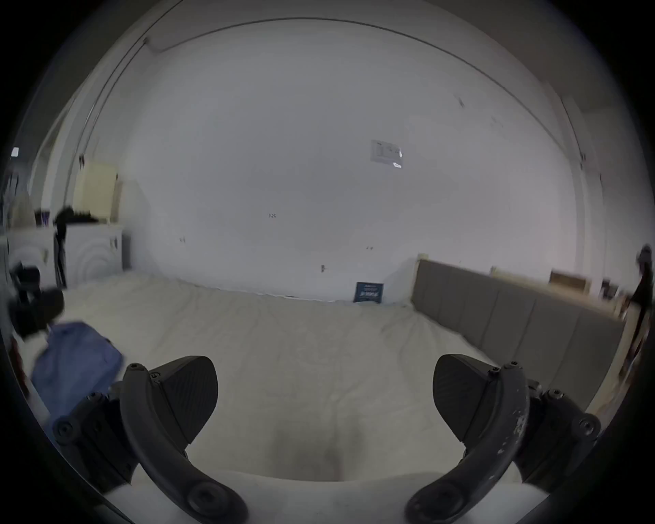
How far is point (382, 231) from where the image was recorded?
117.6 cm

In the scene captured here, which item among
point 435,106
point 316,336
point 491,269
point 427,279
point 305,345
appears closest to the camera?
point 305,345

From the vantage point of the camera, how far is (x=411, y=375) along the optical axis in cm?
46.4

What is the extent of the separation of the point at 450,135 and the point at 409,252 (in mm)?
1027

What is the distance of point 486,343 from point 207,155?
1775 mm

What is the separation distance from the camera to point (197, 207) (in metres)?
1.06

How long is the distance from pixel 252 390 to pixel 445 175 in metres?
1.59

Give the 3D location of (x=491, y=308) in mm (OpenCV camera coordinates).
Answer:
(573, 161, 505)

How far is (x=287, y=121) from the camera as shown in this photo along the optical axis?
40.53 inches

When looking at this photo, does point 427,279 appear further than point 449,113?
No

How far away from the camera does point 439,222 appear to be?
119.5cm

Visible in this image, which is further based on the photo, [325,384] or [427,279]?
[427,279]

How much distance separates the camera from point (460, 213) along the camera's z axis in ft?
3.92

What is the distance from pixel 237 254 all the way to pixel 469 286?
4.072 ft

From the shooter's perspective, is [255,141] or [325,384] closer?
[325,384]

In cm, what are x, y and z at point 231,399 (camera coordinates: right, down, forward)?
(-20.7, 29.6, 31.6)

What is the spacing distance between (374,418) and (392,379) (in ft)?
0.49

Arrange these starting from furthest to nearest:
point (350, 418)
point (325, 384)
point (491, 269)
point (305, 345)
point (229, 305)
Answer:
point (491, 269) → point (229, 305) → point (305, 345) → point (325, 384) → point (350, 418)

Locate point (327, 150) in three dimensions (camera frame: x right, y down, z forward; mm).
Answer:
(0, -698, 1081)

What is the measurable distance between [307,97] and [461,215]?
1.39m

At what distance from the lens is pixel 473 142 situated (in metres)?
1.12

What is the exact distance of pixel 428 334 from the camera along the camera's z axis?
698 mm

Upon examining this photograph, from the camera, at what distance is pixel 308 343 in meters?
0.61
